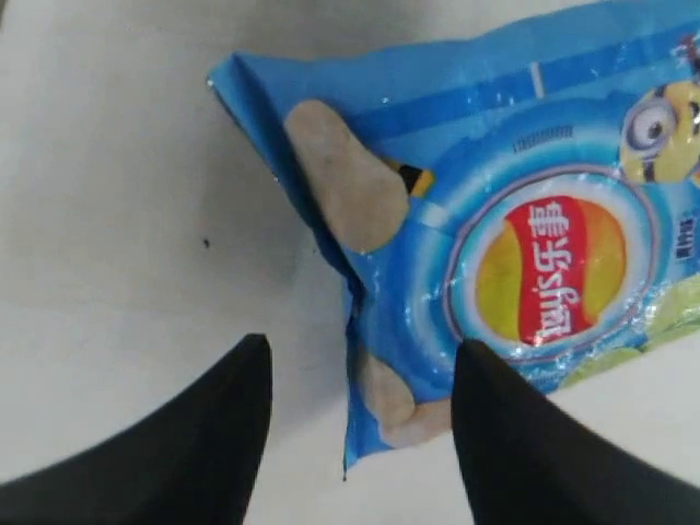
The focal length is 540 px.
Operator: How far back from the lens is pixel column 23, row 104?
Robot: About 11.8 cm.
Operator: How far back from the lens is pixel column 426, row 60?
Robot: About 10.9 cm.
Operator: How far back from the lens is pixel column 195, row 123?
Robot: About 13.3 cm.
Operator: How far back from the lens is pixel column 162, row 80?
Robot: About 12.7 cm.
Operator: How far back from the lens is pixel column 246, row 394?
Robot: About 9.5 cm.
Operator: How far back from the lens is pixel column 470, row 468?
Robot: About 10.5 cm.
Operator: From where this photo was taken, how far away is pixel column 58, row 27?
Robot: About 11.6 cm.
